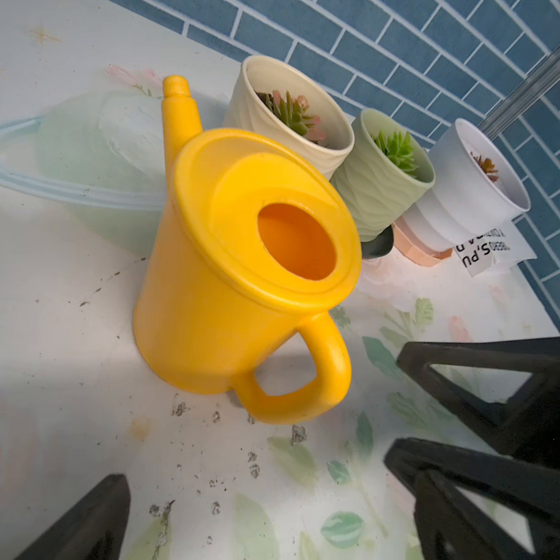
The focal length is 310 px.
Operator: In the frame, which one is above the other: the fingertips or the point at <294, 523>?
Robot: The fingertips
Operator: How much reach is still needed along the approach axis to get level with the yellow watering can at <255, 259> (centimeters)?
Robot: 5.1 centimeters
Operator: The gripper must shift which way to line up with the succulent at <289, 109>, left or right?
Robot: Right
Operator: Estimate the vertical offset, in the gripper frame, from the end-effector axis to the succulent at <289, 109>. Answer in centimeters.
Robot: 10.2 centimeters up
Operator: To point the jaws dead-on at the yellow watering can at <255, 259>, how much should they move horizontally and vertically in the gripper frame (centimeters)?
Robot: 0.6 centimeters to the left, 4.7 centimeters up
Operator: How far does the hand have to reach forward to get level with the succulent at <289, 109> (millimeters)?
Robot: 230 millimeters
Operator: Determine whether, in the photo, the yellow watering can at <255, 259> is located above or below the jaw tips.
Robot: Above
